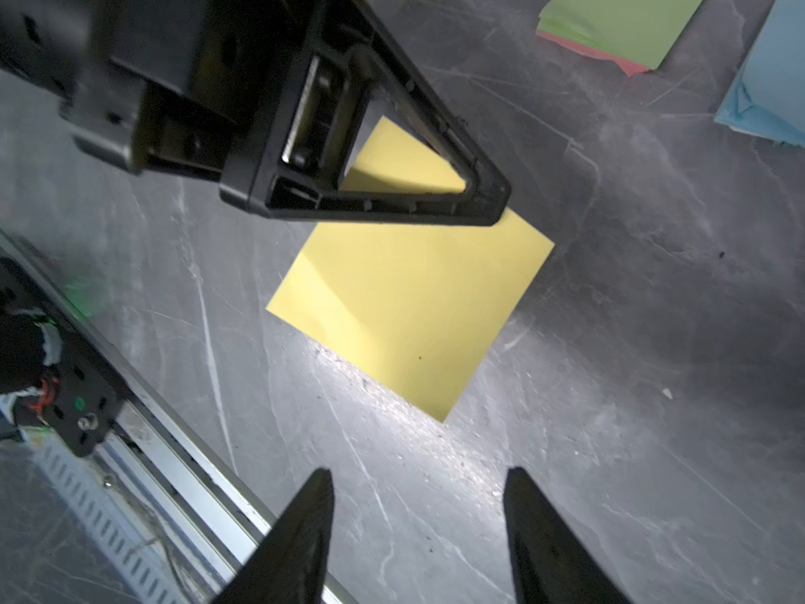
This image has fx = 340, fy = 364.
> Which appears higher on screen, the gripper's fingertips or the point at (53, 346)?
In the picture, the point at (53, 346) appears higher than the gripper's fingertips.
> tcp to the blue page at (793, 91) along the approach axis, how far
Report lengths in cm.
13.8 centimetres more.
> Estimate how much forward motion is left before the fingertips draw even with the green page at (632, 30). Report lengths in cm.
About 17.7 centimetres, forward only.
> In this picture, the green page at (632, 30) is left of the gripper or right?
That's right.
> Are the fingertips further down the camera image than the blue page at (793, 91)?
Yes.
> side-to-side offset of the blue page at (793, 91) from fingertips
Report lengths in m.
0.197 metres right, approximately.
